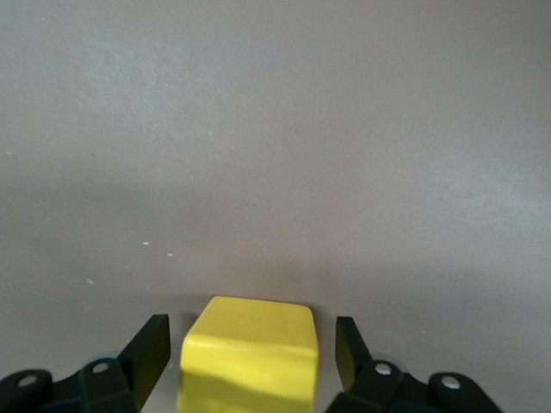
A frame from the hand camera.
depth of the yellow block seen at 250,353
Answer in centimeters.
11.8cm
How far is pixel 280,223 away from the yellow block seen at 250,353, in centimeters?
6.4cm
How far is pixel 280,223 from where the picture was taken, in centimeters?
16.2cm
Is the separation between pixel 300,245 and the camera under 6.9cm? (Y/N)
N
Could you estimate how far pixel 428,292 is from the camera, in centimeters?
16.2cm
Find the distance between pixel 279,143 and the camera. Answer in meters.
0.160m
